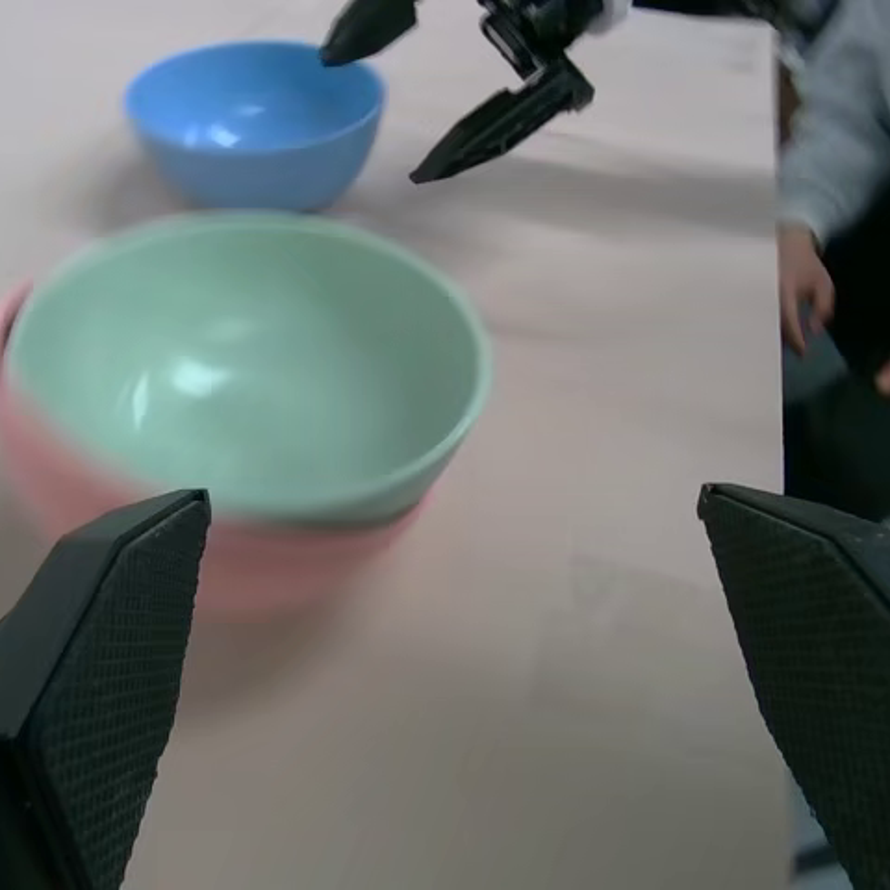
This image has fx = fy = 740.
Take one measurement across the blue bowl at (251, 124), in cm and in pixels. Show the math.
Physical size ~ 12.2 cm
Edge pixels: (130, 120), (376, 129)
Apparent size = sqrt((376 - 130)**2 + (129 - 120)**2) = 246 px
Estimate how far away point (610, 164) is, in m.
0.42
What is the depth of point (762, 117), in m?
0.48
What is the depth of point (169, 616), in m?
0.09
